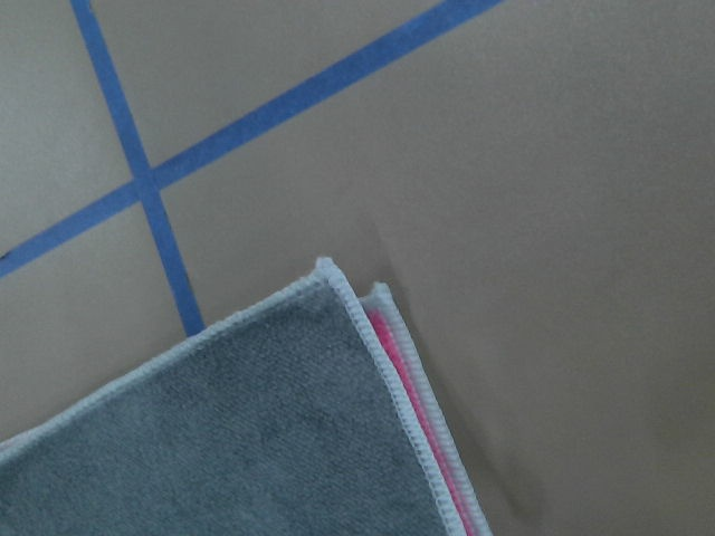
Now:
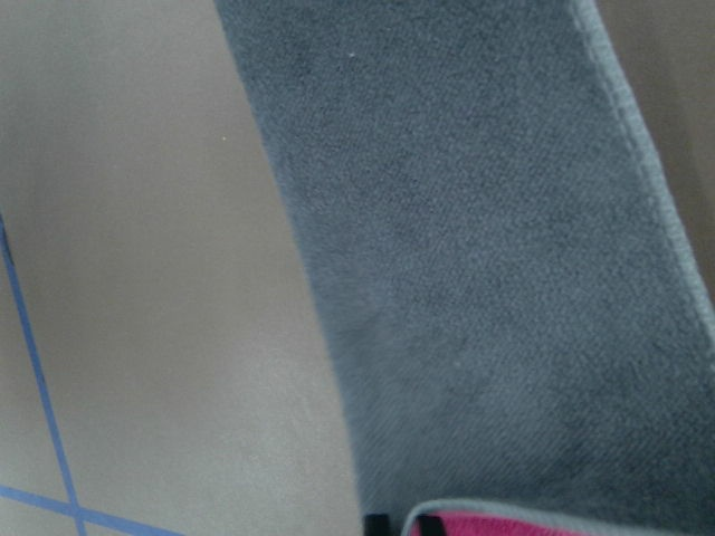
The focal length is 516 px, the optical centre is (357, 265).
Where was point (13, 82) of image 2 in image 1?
out of view
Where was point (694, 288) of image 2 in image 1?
out of view
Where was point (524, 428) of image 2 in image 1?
out of view
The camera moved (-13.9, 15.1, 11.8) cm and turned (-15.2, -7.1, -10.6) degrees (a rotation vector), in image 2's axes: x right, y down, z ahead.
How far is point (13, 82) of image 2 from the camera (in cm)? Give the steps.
In image 1: out of view, so can't triangulate
Depth by eye ≈ 29.1 cm
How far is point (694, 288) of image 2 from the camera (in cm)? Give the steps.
In image 1: out of view, so can't triangulate
Depth by eye ≈ 14.5 cm
